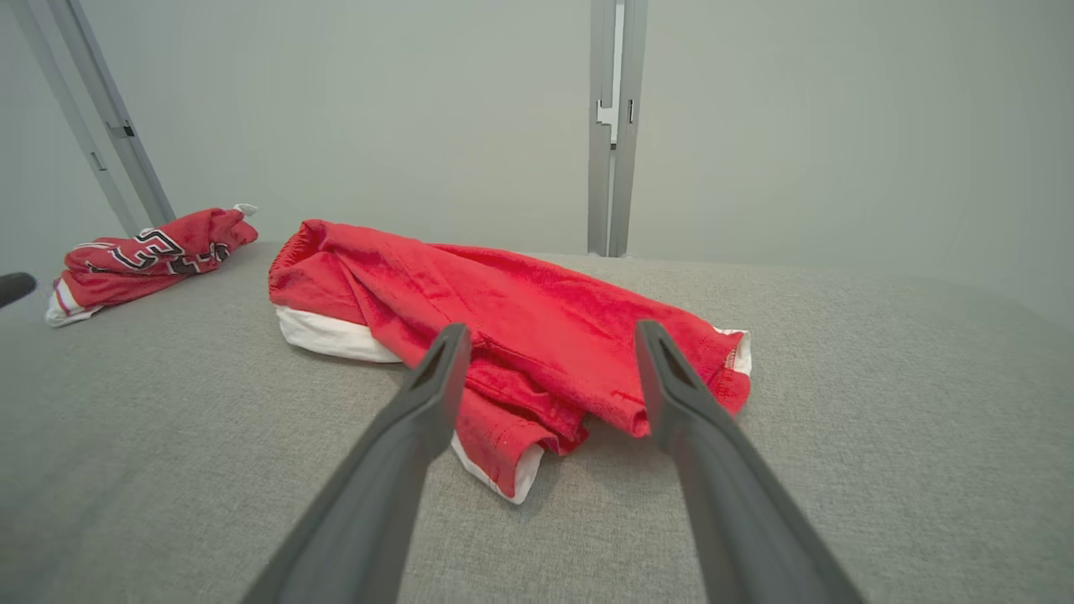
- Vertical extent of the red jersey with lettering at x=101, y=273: 2.2 in
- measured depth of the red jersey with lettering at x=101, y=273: 16.2 in
